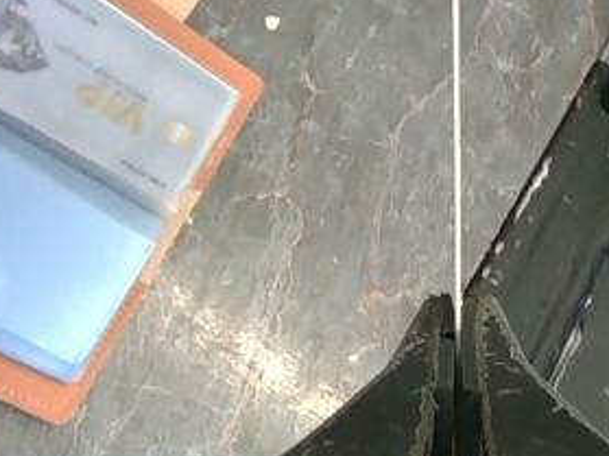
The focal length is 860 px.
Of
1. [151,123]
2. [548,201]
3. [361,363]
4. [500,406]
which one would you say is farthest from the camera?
[548,201]

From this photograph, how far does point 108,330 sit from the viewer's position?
0.335 m

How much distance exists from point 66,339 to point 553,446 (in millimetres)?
269

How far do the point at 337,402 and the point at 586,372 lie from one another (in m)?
0.142

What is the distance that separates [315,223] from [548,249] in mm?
132

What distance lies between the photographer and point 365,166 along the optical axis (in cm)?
39.8

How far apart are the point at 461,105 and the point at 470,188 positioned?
4.2cm

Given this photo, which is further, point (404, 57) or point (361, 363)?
point (404, 57)

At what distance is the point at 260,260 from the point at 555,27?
0.223 m

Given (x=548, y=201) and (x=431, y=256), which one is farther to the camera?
(x=548, y=201)

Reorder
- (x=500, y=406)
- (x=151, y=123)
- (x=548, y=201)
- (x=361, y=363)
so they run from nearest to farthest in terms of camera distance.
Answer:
(x=500, y=406), (x=151, y=123), (x=361, y=363), (x=548, y=201)

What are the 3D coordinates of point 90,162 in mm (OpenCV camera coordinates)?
(-78, -25, 338)

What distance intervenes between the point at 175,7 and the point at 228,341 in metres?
0.140

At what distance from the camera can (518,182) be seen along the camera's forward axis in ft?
1.429

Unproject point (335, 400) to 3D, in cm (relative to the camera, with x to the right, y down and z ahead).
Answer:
(1.4, 7.4, 37.4)

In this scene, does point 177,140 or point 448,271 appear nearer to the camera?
point 177,140

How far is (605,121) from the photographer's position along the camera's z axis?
0.467 meters

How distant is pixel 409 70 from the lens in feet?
1.368

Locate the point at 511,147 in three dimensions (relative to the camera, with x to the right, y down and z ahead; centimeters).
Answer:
(10.8, -4.2, 43.7)

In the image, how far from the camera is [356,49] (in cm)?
40.6

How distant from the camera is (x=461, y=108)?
0.420 m

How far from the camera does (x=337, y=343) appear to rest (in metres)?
0.379

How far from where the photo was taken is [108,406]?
337 mm
